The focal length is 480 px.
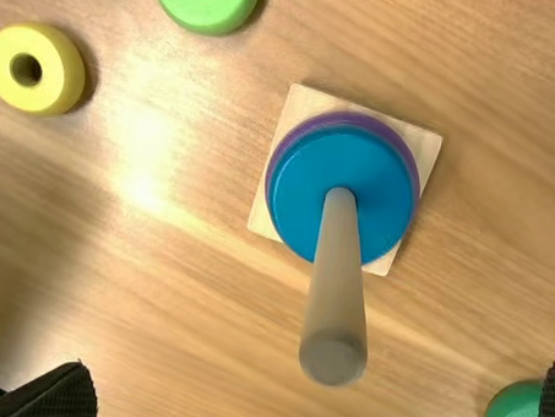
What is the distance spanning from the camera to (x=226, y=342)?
1.019ft

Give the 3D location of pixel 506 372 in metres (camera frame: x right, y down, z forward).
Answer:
(0.146, 0.105, 0.290)

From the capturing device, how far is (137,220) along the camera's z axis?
0.969 feet

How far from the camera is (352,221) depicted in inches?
6.73

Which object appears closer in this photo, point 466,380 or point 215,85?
point 215,85

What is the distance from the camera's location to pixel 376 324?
0.293 metres

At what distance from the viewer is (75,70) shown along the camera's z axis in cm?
26.3

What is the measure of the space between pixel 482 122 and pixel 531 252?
0.083 m

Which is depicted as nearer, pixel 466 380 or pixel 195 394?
pixel 466 380

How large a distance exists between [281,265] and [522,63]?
0.175 metres

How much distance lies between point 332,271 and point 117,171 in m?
0.202

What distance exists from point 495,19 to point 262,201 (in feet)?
0.508

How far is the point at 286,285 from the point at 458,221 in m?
0.110

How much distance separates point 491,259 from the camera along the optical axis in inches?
10.68

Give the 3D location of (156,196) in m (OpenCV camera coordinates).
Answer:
(-0.071, -0.007, 0.290)

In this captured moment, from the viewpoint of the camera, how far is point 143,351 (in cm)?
32.1

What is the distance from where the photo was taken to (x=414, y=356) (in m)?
0.295

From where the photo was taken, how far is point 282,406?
0.318 meters

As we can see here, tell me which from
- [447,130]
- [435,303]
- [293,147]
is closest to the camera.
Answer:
[293,147]

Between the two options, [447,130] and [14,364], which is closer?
[447,130]

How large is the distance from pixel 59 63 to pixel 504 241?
26.2 cm

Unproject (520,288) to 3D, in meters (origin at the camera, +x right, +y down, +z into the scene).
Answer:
(0.146, 0.048, 0.274)

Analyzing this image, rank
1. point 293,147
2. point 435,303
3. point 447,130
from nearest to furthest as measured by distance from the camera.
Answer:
point 293,147 → point 447,130 → point 435,303
